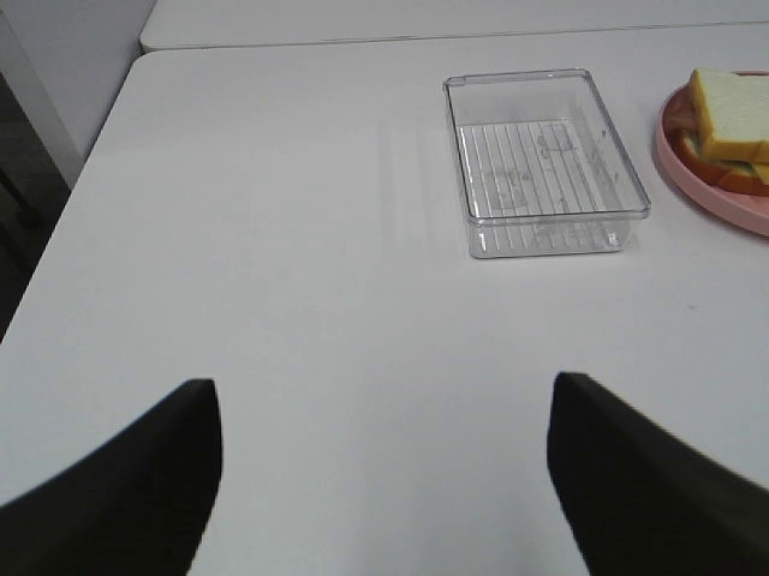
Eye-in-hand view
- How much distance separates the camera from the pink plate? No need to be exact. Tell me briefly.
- I'd estimate 46 cm.
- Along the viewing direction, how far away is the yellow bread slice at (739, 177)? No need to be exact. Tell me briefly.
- Roughly 49 cm from the viewpoint.
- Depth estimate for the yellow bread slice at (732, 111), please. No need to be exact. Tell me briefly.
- Around 49 cm.
